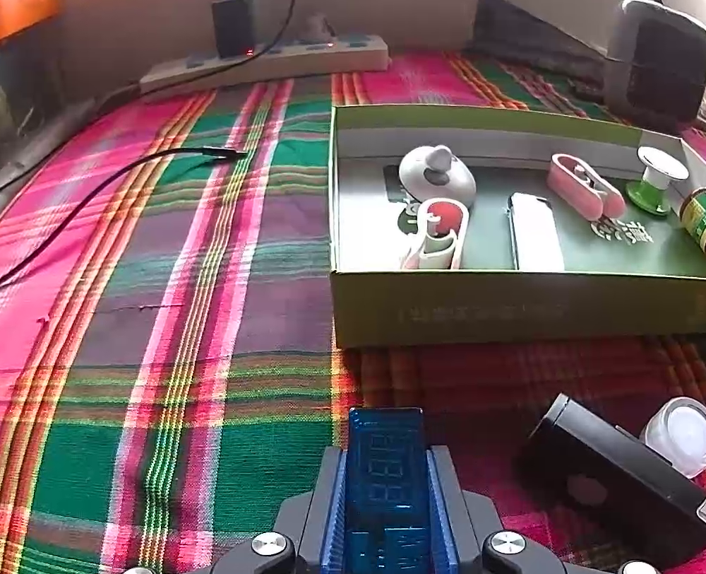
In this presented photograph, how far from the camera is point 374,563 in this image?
9.2 centimetres

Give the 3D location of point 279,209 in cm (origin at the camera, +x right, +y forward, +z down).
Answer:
(-3.7, 21.9, -4.0)

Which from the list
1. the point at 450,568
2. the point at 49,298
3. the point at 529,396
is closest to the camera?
the point at 450,568

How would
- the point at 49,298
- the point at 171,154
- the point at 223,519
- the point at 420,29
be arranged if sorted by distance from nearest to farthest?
the point at 223,519
the point at 49,298
the point at 171,154
the point at 420,29

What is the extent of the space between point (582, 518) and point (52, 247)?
0.293 m

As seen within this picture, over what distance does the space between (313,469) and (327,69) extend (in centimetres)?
39.1

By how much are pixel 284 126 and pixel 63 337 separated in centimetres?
20.5

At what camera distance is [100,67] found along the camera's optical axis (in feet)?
1.482

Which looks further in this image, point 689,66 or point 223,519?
point 689,66

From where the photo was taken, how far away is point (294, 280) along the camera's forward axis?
182mm

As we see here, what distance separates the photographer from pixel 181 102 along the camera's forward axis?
37.7 centimetres

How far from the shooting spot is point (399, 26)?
1.531 feet

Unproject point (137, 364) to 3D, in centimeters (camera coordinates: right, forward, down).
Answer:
(-8.5, 15.4, 2.8)

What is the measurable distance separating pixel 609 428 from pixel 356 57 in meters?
0.404

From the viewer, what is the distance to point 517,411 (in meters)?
0.134

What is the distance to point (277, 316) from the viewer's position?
0.550ft

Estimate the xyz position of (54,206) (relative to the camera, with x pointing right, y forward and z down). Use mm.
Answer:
(-211, 252, -64)

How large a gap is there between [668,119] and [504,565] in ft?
1.502

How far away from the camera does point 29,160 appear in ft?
1.128

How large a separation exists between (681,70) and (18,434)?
0.555 metres

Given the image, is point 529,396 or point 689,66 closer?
point 529,396

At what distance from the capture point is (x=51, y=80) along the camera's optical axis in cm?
41.8

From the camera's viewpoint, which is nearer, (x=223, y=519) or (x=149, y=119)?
(x=223, y=519)
